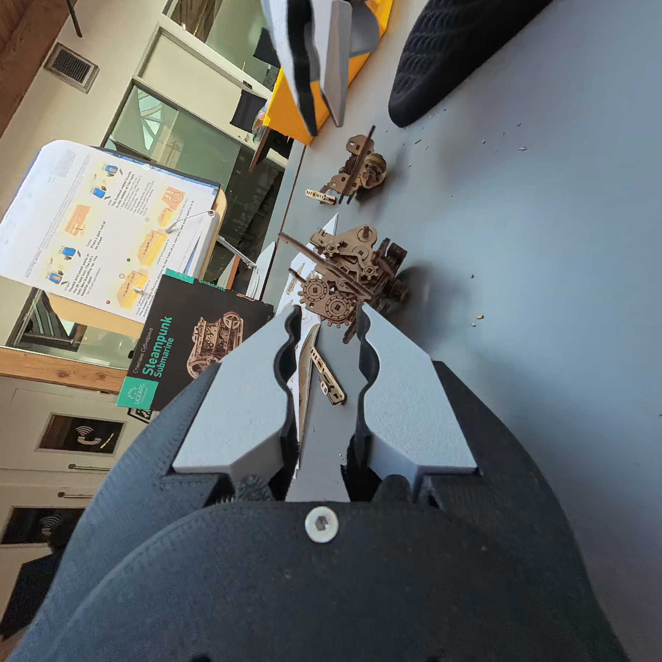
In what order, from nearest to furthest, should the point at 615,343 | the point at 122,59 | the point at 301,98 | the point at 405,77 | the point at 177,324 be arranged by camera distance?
the point at 615,343 → the point at 301,98 → the point at 405,77 → the point at 177,324 → the point at 122,59

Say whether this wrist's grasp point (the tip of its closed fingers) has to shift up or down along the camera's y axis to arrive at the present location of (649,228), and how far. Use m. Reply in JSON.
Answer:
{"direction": "up", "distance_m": 0.022}

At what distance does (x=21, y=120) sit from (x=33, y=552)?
511.3 centimetres

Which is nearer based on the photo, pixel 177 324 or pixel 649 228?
pixel 649 228

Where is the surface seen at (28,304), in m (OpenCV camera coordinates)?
(-3.451, -0.297, 3.168)

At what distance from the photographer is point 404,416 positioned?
0.07 meters

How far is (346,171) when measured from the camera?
27.9 centimetres

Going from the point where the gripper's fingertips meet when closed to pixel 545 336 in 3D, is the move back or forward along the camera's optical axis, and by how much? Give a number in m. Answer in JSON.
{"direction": "back", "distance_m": 0.037}

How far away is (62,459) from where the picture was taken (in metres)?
3.57

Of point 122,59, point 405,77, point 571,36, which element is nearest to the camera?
point 571,36

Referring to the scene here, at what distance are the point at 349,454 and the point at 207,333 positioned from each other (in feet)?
1.02

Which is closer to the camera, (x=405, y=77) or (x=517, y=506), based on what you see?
(x=517, y=506)

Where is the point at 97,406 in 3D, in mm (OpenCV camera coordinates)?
(-3173, 1022, 3768)

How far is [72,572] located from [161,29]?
247.58 inches

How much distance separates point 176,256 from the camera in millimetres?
531

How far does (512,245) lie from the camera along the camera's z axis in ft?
0.46

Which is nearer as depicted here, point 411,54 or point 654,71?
point 654,71

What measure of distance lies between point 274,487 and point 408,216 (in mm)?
257

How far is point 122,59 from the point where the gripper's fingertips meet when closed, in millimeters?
5752

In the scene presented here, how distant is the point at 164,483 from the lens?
6.0 cm

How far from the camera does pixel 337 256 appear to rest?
0.18 meters

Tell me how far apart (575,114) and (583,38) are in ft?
0.15

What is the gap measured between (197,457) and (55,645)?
0.03 m

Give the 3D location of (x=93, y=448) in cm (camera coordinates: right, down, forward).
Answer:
(-318.8, 157.7, 373.0)

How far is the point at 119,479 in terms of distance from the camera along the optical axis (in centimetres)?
6.1

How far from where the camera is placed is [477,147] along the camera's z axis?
0.18 metres

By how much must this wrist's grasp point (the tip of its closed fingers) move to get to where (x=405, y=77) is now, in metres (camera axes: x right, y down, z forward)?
(0.070, -0.222, 0.106)
